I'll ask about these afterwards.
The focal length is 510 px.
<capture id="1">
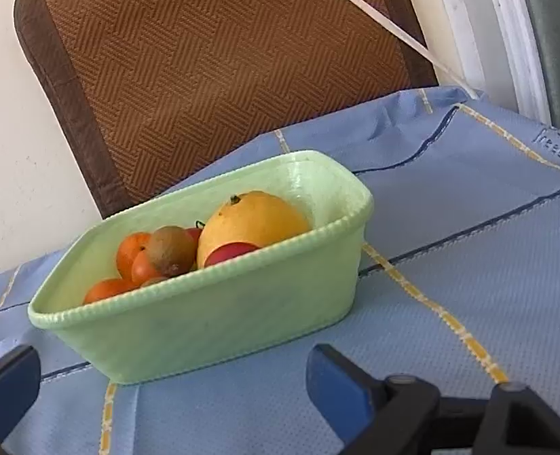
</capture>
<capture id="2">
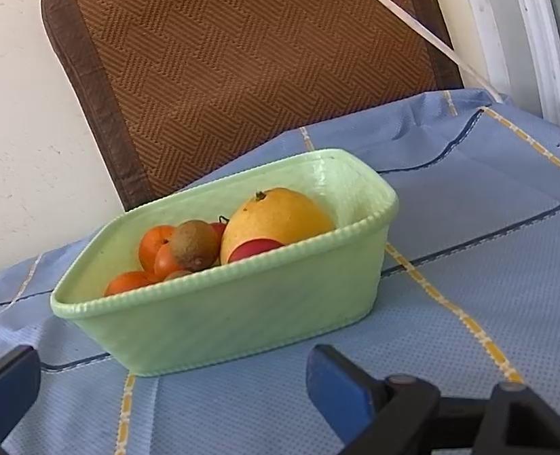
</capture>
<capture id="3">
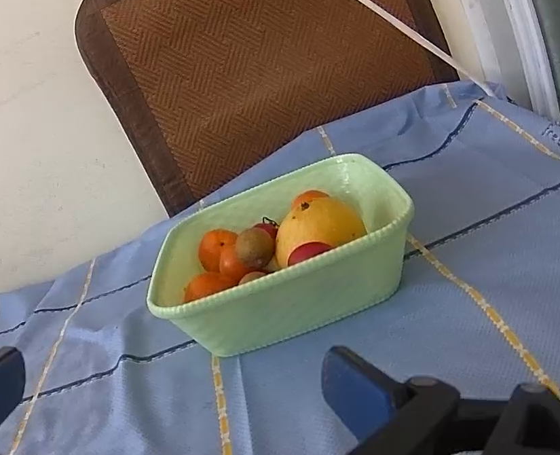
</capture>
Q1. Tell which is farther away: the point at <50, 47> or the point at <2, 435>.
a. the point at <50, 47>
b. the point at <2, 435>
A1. a

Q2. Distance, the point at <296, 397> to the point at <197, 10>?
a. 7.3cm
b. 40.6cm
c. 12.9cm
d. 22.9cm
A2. b

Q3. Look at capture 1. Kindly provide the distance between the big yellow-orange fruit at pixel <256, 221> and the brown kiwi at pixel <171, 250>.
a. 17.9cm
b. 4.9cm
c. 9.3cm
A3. b

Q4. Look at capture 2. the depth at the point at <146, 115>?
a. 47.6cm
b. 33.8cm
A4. a

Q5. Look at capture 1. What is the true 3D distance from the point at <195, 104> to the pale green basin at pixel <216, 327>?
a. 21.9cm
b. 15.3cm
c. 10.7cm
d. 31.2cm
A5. d

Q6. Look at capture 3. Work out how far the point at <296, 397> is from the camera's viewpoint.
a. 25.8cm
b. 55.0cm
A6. a

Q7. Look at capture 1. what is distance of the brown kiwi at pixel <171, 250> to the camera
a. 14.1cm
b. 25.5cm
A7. b

